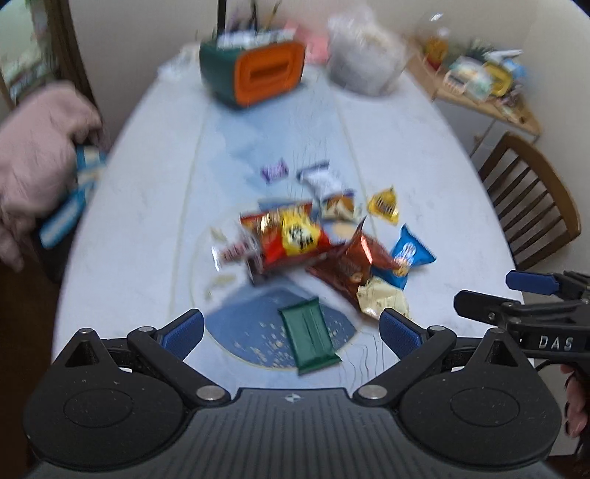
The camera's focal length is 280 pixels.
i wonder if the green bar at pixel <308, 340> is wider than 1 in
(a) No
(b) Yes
b
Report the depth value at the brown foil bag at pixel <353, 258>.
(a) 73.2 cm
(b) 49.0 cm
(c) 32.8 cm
c
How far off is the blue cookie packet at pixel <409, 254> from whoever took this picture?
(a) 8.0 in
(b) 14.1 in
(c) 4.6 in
b
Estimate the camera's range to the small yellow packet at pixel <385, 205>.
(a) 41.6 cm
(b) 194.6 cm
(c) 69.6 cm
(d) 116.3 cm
a
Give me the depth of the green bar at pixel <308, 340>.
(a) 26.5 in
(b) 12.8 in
b
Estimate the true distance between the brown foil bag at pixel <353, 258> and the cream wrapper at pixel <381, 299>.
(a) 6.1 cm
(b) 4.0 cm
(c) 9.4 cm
a
